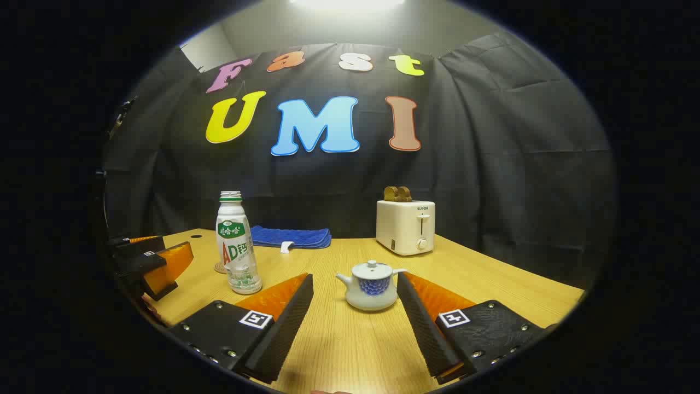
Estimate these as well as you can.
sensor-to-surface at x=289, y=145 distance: 62.7 cm
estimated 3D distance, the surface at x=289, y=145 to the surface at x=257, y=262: 49.8 cm
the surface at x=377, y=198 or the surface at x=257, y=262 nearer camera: The surface at x=257, y=262
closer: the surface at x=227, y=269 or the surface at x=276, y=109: The surface at x=227, y=269
